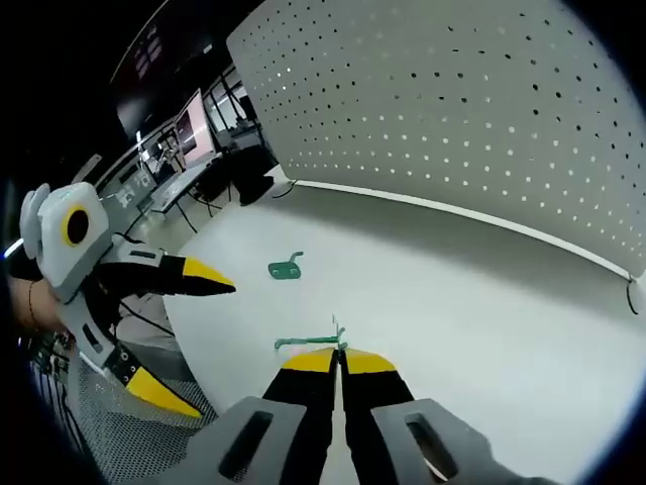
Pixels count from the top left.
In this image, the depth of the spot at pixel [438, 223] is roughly 25.1 cm.
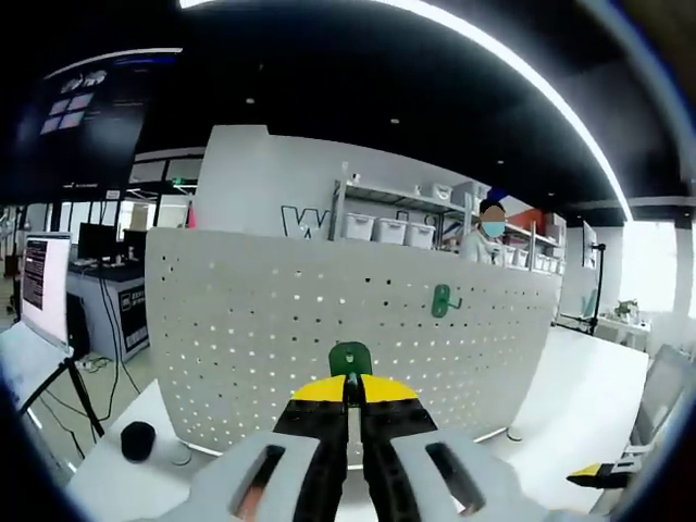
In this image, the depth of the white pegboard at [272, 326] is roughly 25.0 cm.
